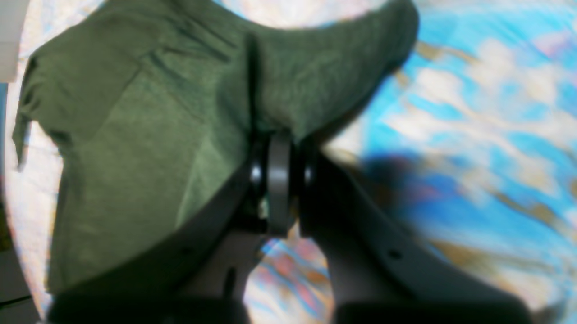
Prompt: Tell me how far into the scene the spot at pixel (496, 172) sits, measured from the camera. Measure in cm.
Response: 9.5 cm

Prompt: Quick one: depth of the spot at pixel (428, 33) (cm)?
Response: 10.2 cm

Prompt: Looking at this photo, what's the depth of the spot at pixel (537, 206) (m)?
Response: 0.090 m

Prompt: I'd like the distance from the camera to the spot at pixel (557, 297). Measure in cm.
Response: 8.9 cm

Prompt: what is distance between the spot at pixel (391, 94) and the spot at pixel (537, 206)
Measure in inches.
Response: 2.7 in

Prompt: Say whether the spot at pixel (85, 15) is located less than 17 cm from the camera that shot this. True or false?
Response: False

